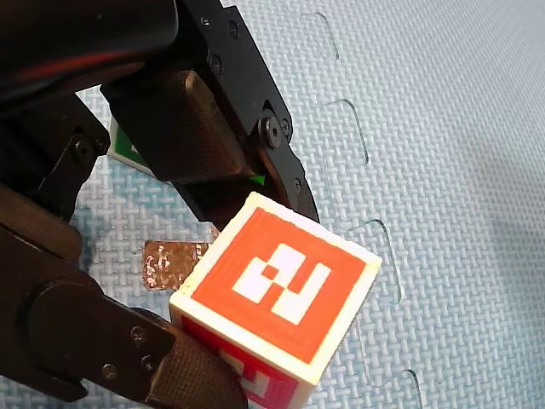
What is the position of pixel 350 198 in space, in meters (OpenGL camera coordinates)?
(0.042, 0.012, -0.217)

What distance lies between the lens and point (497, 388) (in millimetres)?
198

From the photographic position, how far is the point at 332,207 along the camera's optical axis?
0.698ft

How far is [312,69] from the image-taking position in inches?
9.62

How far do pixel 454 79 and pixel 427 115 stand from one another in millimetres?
39

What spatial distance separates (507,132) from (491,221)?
6.2cm

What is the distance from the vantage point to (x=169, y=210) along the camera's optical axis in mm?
193

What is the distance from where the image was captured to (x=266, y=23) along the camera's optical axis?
0.251m

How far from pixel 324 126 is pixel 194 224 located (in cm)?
7.4

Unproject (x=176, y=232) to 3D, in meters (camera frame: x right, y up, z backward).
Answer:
(-0.021, 0.000, -0.190)

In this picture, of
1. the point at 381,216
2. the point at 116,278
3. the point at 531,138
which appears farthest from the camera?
the point at 531,138

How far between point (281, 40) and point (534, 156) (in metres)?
0.144

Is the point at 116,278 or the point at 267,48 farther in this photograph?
the point at 267,48

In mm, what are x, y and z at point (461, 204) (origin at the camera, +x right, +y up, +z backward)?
(95, 11, -232)

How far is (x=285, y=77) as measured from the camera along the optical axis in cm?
23.7

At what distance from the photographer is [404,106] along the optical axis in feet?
0.818

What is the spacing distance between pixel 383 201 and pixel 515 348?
0.277ft

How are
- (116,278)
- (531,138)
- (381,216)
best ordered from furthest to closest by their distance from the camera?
(531,138) > (381,216) > (116,278)

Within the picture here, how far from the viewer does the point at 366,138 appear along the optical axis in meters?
0.234

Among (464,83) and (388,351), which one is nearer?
(388,351)

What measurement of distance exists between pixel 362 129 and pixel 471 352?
0.102 m

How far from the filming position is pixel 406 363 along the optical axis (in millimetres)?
194

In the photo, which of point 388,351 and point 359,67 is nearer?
point 388,351
